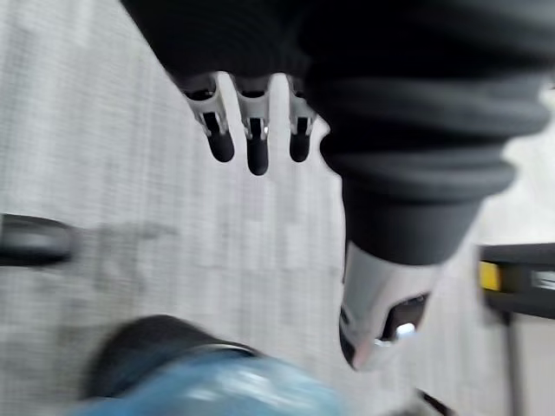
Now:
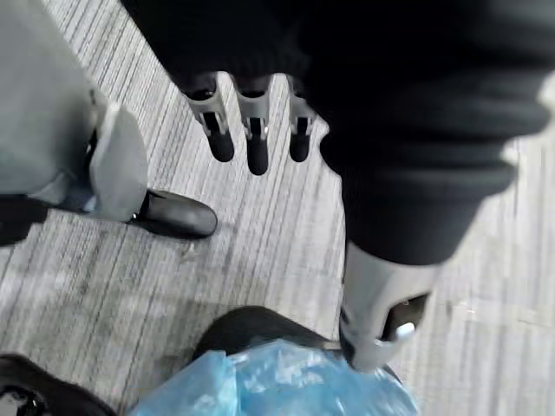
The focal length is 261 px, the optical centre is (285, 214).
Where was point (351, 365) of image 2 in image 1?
on the gripper
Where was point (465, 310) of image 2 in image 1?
hidden
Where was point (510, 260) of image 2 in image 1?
hidden
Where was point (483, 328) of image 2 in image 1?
hidden
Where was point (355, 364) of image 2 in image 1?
on the gripper
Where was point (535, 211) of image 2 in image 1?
hidden
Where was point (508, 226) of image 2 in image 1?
hidden
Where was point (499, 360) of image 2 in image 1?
hidden
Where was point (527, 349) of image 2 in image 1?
hidden
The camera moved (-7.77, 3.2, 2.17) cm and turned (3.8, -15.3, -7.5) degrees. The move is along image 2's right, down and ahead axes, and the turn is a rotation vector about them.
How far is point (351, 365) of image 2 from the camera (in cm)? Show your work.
Same point in image 1: it moves with the camera, so can't triangulate
Depth ≈ 9.4 cm
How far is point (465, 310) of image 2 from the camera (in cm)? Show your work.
Same point in image 1: hidden, so can't triangulate
Depth ≈ 57.9 cm
